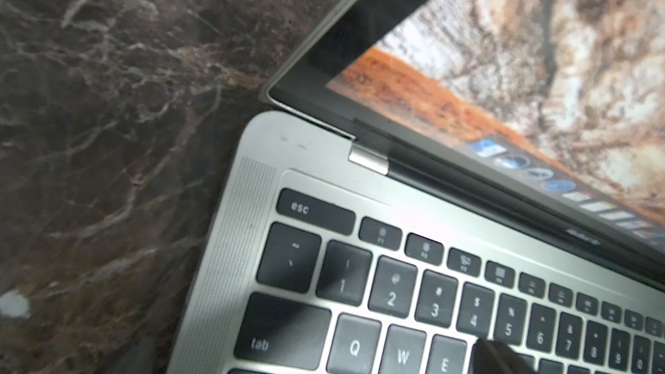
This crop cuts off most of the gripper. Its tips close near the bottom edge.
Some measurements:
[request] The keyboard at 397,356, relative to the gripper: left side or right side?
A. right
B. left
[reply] A.
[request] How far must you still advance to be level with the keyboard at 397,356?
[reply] 1.5 cm
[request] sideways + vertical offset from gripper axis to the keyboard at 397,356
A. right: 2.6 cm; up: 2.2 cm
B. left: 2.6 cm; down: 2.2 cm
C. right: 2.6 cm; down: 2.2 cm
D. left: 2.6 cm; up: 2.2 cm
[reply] C.
